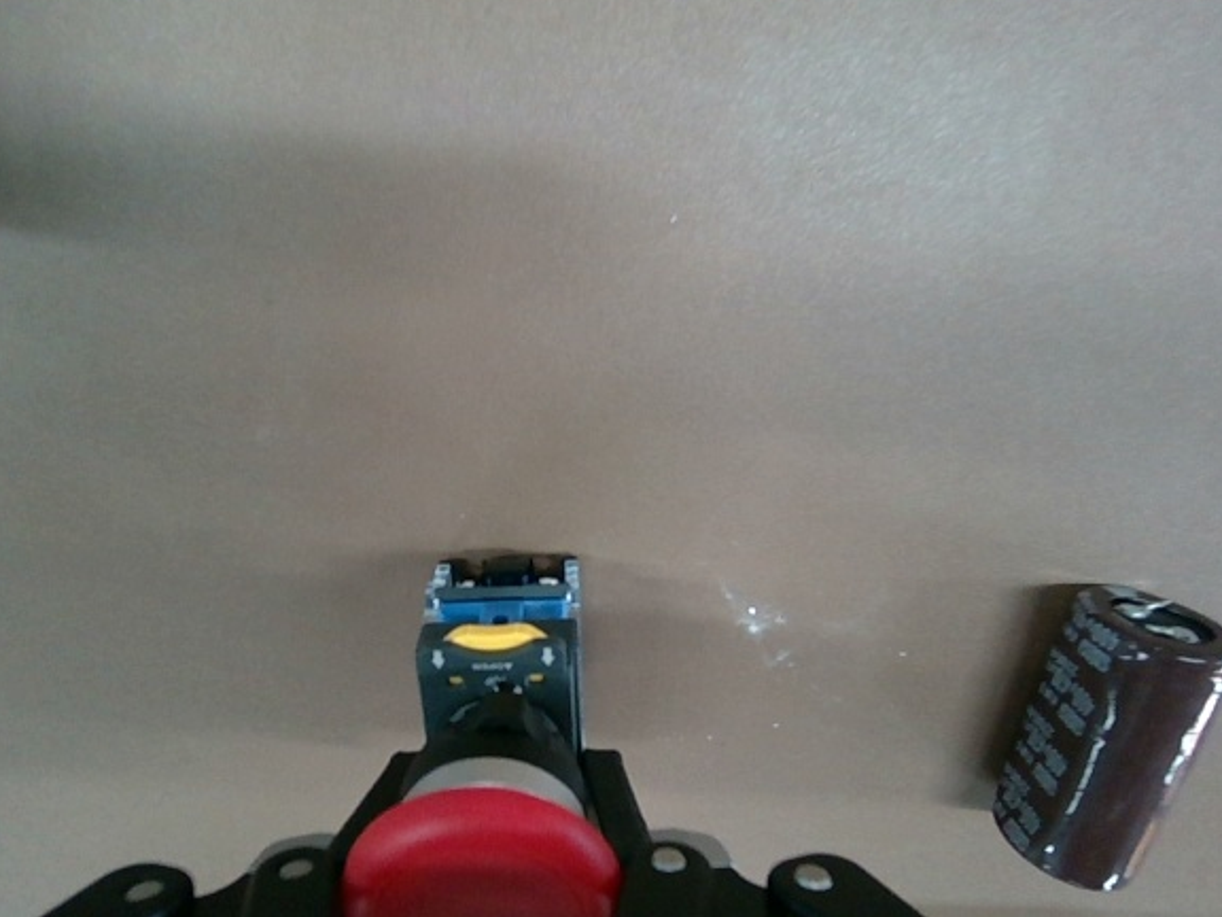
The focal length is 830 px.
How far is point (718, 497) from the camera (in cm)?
17.0
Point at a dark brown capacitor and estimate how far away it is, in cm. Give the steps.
Pixel: (1106, 733)
Edge pixels: (1044, 872), (1168, 602)
Span in pixels = sqrt((1168 - 1044)^2 + (872 - 602)^2) = 297 px
True span ≈ 6.4 cm
Depth = focal length * true span / span in pixels = 830 * 6.4 / 297 = 17.9 cm
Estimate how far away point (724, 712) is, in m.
0.189
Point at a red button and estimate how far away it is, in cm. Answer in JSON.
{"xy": [482, 884], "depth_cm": 10.1}
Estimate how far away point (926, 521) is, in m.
0.173
